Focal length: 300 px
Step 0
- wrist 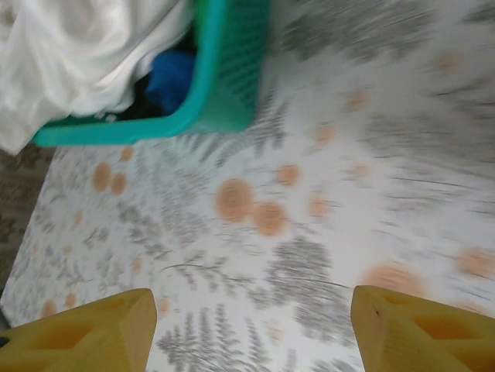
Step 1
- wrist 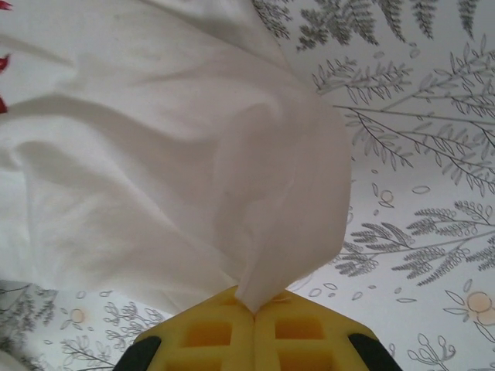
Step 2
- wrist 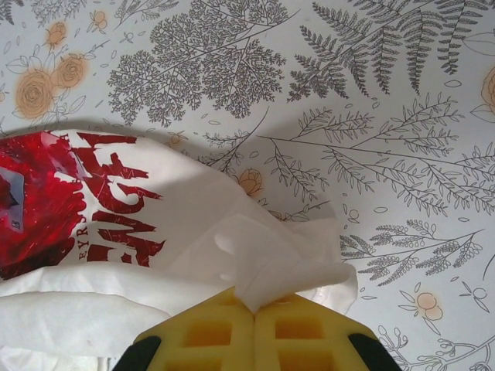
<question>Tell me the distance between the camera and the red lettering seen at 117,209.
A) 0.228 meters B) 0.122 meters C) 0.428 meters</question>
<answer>A</answer>
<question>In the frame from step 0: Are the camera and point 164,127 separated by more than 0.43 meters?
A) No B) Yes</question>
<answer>A</answer>
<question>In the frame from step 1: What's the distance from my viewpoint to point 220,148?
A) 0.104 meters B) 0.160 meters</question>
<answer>B</answer>
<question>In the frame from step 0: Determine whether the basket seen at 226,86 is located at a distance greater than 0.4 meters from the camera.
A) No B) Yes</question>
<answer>A</answer>
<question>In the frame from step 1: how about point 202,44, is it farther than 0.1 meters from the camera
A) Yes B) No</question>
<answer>A</answer>
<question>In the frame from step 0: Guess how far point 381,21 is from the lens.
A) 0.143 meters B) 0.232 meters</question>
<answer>B</answer>
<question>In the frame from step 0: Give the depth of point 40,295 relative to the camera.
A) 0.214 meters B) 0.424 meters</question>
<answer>B</answer>
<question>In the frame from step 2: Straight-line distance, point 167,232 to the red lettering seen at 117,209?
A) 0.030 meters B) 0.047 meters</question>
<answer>B</answer>
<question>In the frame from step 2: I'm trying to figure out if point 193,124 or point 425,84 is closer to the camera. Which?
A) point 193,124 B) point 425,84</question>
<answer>B</answer>
